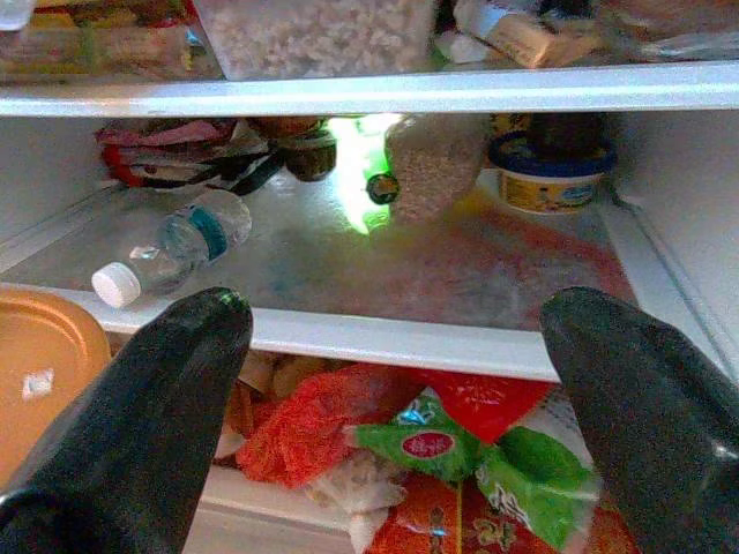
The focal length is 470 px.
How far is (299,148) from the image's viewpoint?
51.4 cm

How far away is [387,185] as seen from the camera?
1.409 feet

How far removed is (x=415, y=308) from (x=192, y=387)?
10.64 inches

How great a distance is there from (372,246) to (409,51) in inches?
8.57

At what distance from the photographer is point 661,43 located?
0.170 m

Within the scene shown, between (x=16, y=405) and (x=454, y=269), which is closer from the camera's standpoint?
(x=16, y=405)

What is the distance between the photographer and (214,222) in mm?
387

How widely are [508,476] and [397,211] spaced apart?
23.7cm

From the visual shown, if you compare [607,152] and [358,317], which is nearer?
[358,317]

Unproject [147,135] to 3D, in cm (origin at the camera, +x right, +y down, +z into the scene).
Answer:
(-24.5, -15.1, 51.1)

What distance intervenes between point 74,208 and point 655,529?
0.572 m

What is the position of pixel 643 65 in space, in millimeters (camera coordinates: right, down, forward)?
(102, -77, 171)

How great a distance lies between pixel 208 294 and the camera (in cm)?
9.1

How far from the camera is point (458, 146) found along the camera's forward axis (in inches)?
16.09

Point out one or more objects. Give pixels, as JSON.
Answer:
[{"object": "water bottle", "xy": [169, 248]}]

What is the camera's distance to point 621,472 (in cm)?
7.7

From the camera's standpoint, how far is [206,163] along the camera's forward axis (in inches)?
20.08
